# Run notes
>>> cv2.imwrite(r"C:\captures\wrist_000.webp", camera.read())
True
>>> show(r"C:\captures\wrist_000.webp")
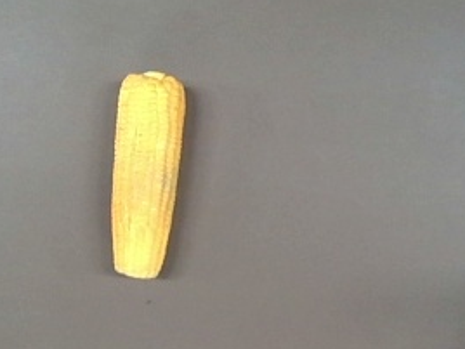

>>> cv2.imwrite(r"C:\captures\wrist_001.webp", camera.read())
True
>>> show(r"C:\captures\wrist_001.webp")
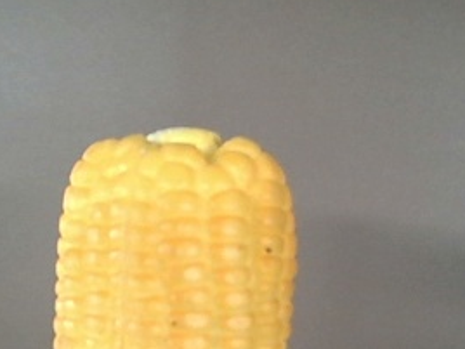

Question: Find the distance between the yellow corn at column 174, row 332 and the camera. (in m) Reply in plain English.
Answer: I'd say 0.121 metres.

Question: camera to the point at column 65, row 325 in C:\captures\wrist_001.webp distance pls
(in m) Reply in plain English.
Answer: About 0.127 metres.

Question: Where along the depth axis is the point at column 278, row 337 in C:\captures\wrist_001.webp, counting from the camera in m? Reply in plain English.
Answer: Close to 0.130 metres.

